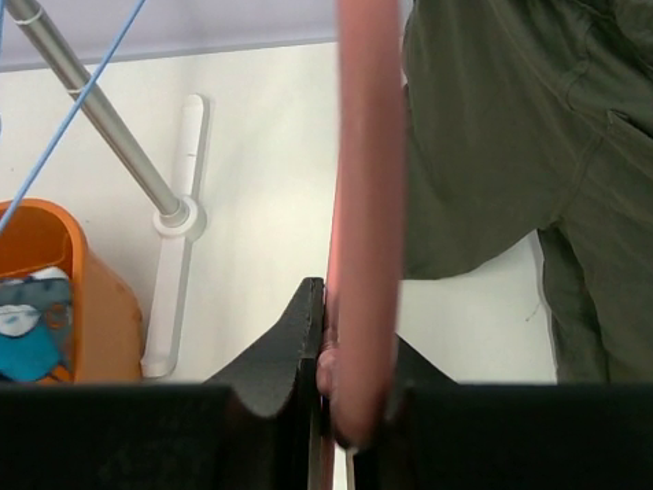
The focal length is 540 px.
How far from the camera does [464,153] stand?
20.41 inches

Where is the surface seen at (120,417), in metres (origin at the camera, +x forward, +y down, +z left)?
(0.033, 0.010, 0.013)

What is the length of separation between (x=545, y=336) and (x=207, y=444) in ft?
1.82

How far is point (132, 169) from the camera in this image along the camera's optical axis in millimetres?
529

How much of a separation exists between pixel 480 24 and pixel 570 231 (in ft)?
0.60

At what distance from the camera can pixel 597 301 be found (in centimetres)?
45.1

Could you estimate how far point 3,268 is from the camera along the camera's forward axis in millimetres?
578

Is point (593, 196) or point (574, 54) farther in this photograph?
point (593, 196)

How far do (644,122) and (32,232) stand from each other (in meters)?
0.53

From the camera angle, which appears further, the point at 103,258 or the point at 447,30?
the point at 103,258

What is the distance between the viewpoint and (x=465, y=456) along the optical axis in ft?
0.12

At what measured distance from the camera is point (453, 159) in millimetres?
543

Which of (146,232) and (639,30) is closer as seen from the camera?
(639,30)

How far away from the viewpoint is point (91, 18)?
2.479ft

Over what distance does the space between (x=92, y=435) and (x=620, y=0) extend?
0.29 m

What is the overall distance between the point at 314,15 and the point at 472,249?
41.1 centimetres

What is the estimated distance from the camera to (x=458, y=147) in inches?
20.72

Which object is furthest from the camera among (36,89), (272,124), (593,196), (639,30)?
(36,89)

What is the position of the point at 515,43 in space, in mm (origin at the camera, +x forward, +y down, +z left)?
(318, -123, -115)

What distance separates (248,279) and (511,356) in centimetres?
29.2

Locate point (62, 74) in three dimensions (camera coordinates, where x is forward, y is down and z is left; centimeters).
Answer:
(41.0, -13.1, 20.4)

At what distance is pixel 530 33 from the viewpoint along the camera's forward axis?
312mm

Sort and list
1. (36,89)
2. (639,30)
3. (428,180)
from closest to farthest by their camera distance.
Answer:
(639,30) → (428,180) → (36,89)
